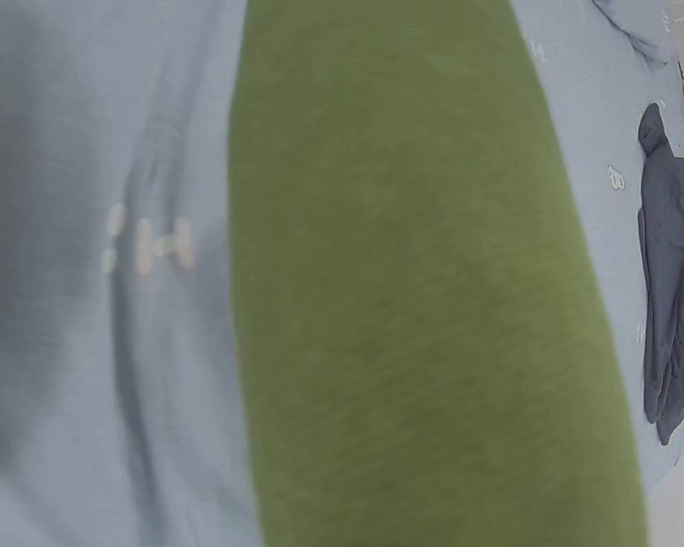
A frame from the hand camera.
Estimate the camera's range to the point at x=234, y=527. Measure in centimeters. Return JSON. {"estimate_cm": 19.0}
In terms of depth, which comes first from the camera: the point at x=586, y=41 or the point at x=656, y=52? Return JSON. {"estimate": "point at x=586, y=41"}
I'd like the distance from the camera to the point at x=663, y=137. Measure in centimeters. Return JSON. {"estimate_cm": 47.0}
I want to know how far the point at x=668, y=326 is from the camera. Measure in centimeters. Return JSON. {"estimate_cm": 48.4}
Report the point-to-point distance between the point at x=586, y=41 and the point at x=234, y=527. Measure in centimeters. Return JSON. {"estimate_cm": 70.6}
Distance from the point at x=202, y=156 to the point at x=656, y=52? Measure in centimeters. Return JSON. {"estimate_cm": 86.1}
